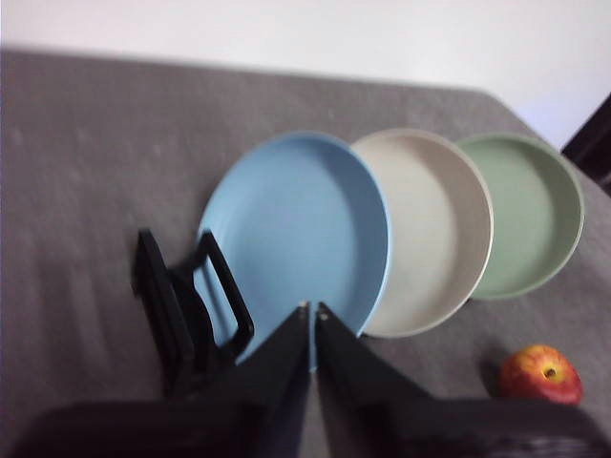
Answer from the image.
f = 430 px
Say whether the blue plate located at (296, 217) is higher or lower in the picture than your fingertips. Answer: higher
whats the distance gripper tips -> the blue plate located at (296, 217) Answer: roughly 25.4 cm
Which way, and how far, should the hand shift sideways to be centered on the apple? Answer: right 21.8 cm
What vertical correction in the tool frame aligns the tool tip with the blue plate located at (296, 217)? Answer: down 5.2 cm
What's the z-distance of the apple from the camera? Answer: roughly 42.2 cm
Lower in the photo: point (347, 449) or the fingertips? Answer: point (347, 449)
